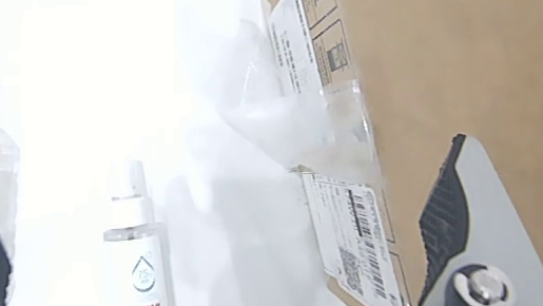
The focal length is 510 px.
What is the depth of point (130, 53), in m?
0.384
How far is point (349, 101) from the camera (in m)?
0.254
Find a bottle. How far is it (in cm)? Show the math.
Position in the image: (136, 263)
Endpoints: (105, 272), (166, 261)
Size in the image = sqrt((166 - 105)^2 + (272 - 261)^2) = 62 px
Actual size: about 4.2 cm
Distance = focal length * actual size / size in the image = 510 * 4.2 / 62 = 34.5 cm
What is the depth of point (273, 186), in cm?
38.5
